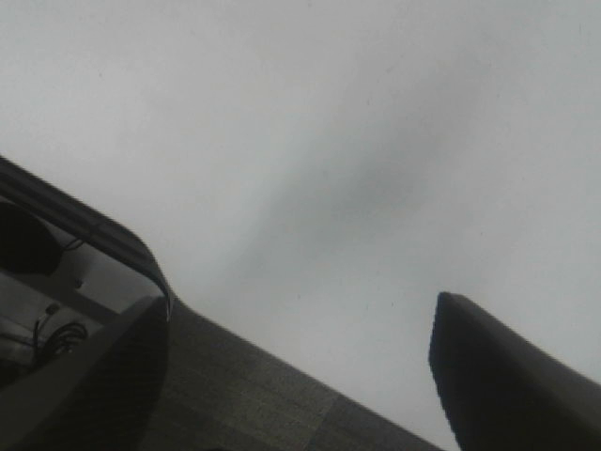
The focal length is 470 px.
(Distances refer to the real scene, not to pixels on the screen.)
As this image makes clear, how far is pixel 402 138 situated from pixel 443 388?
169mm

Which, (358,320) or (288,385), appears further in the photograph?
(288,385)

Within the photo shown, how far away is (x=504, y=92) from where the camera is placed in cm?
26.8

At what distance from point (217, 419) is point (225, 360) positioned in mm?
171

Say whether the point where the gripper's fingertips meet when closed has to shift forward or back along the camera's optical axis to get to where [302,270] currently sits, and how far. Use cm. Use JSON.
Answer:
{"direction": "forward", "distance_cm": 13.9}

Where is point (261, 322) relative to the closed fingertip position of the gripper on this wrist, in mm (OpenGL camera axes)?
(-22, -33, -139)

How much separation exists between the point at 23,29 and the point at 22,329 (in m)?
0.354

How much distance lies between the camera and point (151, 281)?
0.659m

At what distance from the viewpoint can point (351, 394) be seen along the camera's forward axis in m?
0.268

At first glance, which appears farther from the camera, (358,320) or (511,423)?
(358,320)

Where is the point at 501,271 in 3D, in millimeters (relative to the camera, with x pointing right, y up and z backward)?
(118, -38, -276)

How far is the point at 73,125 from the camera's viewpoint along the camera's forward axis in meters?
0.239

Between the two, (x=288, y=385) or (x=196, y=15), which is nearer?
(x=196, y=15)

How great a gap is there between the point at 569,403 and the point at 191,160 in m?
0.209

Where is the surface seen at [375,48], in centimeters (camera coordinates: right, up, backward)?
(4.1, 8.6, -25.5)

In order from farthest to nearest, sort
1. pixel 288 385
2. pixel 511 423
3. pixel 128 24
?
pixel 288 385 > pixel 128 24 > pixel 511 423

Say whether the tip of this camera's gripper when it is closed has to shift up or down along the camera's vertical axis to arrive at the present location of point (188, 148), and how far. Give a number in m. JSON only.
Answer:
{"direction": "up", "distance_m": 0.061}

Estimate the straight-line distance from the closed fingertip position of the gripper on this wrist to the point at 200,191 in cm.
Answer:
14.7

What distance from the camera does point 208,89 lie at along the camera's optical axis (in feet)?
0.799

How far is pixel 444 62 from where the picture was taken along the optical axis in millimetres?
262

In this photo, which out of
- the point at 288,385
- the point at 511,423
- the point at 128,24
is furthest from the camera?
the point at 288,385

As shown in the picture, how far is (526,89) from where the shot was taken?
0.270 meters

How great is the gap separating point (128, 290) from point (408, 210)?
50.5cm

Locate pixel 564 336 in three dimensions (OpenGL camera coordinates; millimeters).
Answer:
(159, -78, -285)

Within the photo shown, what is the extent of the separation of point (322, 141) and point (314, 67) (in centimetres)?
3.9

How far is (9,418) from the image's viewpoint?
0.218ft

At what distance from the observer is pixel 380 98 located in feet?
0.845
